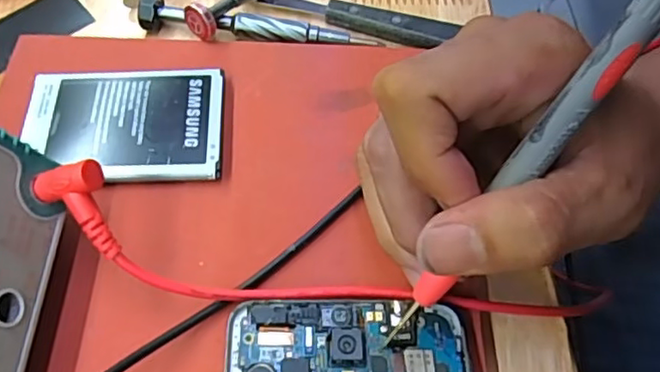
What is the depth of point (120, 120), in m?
0.243
